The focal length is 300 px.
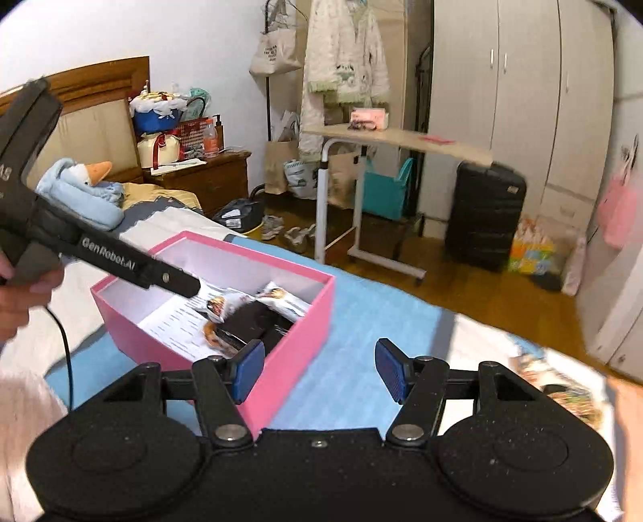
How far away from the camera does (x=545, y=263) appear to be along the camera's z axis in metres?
1.30

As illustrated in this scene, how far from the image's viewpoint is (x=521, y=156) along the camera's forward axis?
1169 mm

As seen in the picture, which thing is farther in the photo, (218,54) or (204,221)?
(218,54)

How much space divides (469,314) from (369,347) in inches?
35.59

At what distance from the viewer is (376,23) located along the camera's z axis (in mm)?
1110

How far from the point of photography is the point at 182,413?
1.031 feet

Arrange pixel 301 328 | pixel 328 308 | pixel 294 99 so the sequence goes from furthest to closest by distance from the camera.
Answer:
pixel 294 99, pixel 328 308, pixel 301 328

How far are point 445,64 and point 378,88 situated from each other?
1.254ft

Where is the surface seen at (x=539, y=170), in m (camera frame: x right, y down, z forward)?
(1.130, -0.554, 1.153)

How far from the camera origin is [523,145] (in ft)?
3.72

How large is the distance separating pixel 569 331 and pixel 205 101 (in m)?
2.00

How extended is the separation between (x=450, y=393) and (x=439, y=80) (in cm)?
157.8

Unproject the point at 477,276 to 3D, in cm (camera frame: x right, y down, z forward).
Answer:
(79.4, -1.5, 134.8)

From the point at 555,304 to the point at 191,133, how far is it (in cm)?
193.4

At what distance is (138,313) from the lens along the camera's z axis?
1.378ft

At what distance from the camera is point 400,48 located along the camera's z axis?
121.6 cm

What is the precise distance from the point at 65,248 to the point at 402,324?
442 mm

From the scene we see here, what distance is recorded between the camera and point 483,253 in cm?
133.6

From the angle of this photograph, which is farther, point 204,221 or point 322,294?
point 204,221

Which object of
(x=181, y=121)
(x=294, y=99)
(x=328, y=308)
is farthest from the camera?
(x=294, y=99)

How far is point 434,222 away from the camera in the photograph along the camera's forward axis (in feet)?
5.21

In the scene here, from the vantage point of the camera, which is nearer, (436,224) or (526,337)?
(526,337)

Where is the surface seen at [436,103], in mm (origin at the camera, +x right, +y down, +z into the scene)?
(593, -879, 1230)
